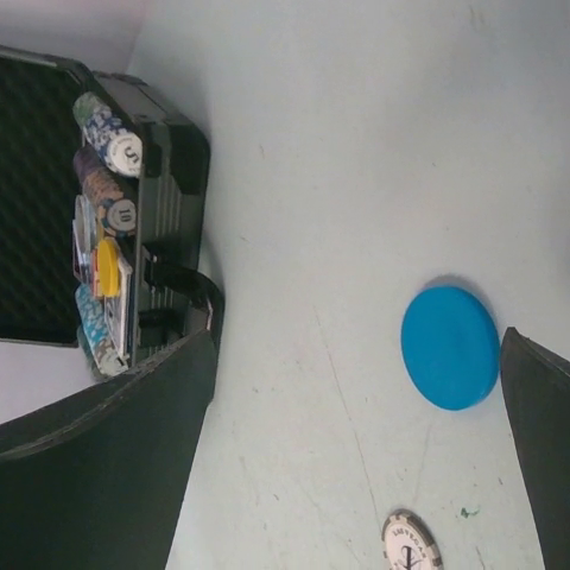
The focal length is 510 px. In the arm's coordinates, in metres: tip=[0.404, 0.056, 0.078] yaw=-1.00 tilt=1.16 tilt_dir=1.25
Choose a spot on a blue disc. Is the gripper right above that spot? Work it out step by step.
Blue disc: pixel (449, 327)
Where the gripper would land: (501, 321)
Gap right in the picture ≈ -0.023 m
Gap up in the picture ≈ -0.004 m
Picture right, in the arm's axes = (cos(yaw), sin(yaw)) = (cos(-1.00), sin(-1.00)) = (0.540, -0.841)
Picture up, in the arm's axes = (-sin(yaw), cos(yaw)) = (0.841, 0.540)
Move = gap right × picture right + gap up × picture up = -0.023 × (0.540, -0.841) + (-0.004) × (0.841, 0.540) = (-0.016, 0.017) m
Goal = tip + move = (0.404, 0.056) + (-0.016, 0.017) = (0.388, 0.073) m
Distance to move = √((-0.016)² + 0.017²) = 0.023 m
Lined up (within 0.02 m)? 0.023 ≥ 0.02, so no
